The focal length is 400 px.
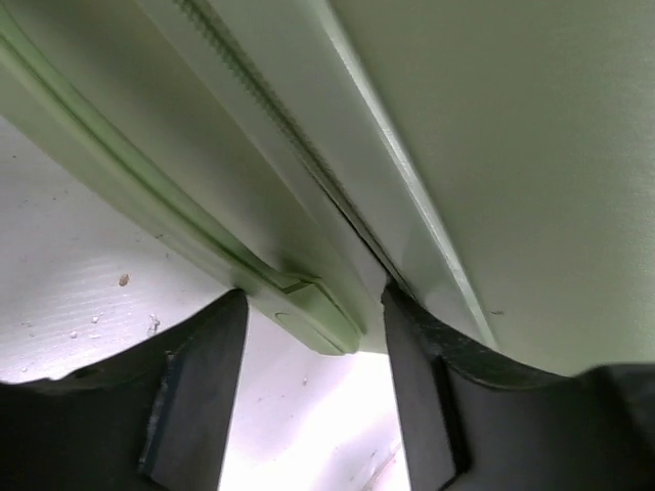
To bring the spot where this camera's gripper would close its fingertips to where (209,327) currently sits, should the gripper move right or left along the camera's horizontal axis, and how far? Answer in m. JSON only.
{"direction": "left", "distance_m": 0.026}

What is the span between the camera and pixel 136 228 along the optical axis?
18.3cm

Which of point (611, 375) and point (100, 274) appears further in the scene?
point (100, 274)

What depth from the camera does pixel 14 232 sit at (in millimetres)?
146

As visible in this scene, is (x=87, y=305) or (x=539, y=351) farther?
(x=87, y=305)

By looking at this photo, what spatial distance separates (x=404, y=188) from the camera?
3.52 inches

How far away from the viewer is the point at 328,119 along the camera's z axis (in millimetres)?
80

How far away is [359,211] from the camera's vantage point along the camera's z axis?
0.103m

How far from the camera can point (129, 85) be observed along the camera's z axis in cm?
10.0

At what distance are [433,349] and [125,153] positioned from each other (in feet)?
0.315

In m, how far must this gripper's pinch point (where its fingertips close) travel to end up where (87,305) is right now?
0.096

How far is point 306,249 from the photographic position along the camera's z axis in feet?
0.444

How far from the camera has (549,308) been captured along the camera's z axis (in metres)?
0.110

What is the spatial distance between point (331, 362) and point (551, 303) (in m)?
0.210

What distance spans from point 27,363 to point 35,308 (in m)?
0.020

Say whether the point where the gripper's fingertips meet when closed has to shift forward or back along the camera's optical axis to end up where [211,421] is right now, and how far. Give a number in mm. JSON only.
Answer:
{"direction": "back", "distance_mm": 45}

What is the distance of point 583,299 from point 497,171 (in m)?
0.047

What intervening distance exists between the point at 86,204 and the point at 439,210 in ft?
0.483

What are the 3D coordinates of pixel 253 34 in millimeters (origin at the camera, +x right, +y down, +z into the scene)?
(-14, -39, 71)

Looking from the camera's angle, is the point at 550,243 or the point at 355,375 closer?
the point at 550,243

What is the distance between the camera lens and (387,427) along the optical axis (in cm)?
36.2

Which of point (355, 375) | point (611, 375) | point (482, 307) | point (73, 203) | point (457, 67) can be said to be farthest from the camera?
point (355, 375)

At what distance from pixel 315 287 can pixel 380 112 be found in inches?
3.48

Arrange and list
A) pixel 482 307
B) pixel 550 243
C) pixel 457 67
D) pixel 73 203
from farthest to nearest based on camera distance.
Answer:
pixel 73 203
pixel 482 307
pixel 550 243
pixel 457 67

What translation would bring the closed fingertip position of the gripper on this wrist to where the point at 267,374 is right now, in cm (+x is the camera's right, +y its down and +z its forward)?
(-3.3, 6.0, 9.6)

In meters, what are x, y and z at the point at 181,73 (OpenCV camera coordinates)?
(-0.033, -0.040, 0.089)

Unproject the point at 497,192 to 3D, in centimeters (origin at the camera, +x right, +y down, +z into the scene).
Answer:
(3.5, -1.2, 8.2)
